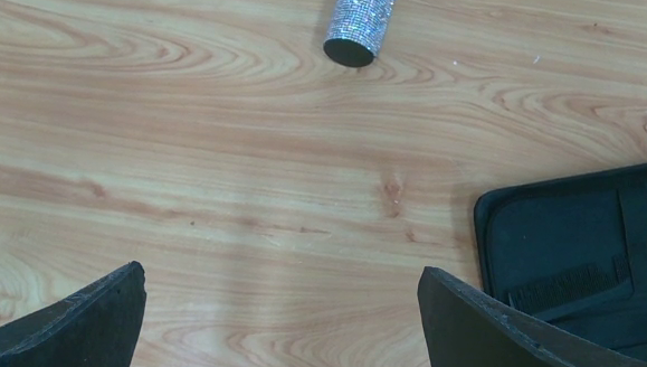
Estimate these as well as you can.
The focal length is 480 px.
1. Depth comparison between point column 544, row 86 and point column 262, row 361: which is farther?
In terms of distance to the camera, between point column 544, row 86 and point column 262, row 361 the larger belongs to point column 544, row 86.
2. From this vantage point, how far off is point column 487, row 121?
Looking through the camera, point column 487, row 121 is about 37.6 centimeters away.
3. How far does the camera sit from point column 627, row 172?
The distance between the lens and point column 627, row 172 is 34.3 centimeters.
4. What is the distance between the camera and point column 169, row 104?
Point column 169, row 104 appears at a camera distance of 35.4 centimeters.
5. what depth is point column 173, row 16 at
Point column 173, row 16 is at a depth of 37.2 centimeters.
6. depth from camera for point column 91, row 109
Point column 91, row 109 is at a depth of 34.7 centimeters.
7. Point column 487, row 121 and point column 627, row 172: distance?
As the crow flies, point column 487, row 121 to point column 627, row 172 is 9.8 centimeters.
